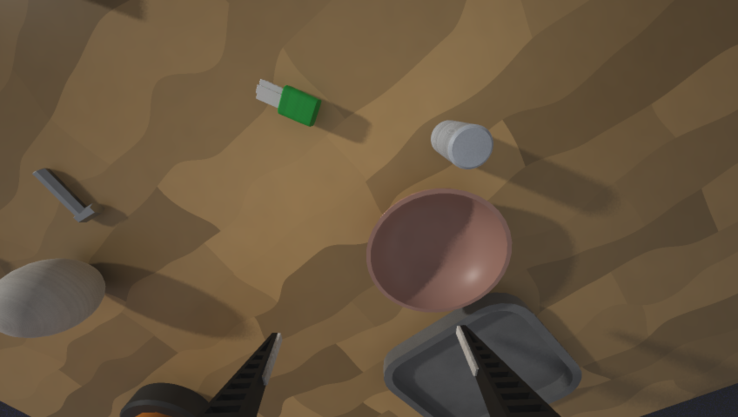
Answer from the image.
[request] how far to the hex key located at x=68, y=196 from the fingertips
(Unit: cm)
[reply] 24.0
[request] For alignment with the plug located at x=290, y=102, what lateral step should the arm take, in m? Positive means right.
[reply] -0.045
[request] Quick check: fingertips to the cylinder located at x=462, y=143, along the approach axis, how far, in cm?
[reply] 2.1
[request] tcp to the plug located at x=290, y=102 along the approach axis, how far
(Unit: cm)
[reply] 5.9
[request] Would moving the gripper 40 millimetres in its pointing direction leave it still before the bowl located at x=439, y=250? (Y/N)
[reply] Y
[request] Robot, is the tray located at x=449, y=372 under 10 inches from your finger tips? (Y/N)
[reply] Y
